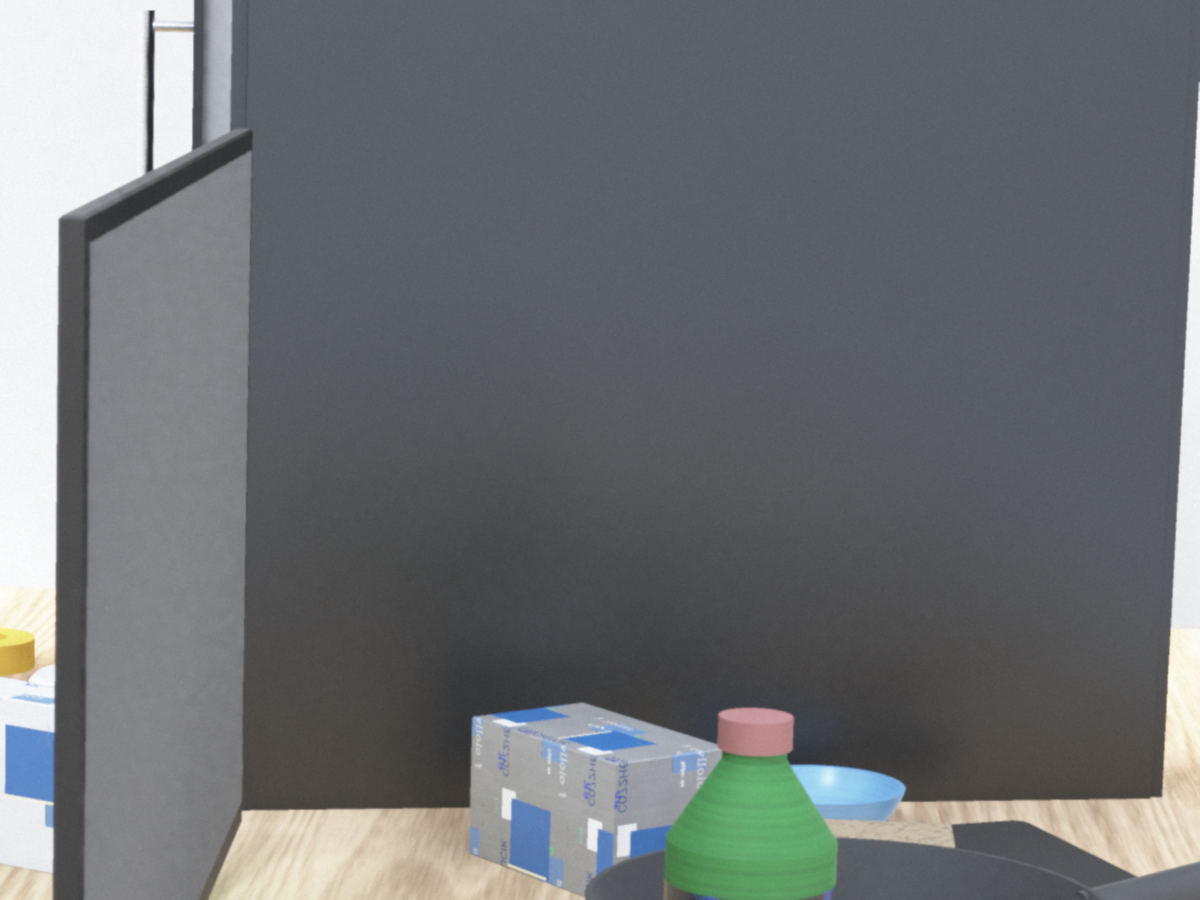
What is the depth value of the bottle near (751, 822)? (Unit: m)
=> about 1.43m
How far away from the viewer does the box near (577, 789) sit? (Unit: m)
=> about 1.80m
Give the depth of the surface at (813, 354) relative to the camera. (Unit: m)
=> about 1.97m
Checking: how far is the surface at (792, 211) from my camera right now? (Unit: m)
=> about 1.96m
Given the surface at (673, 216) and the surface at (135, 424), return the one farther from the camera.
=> the surface at (673, 216)
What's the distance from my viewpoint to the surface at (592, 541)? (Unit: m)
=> about 1.97m
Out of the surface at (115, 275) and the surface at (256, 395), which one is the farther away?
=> the surface at (256, 395)
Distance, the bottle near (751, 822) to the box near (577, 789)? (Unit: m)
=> about 0.38m
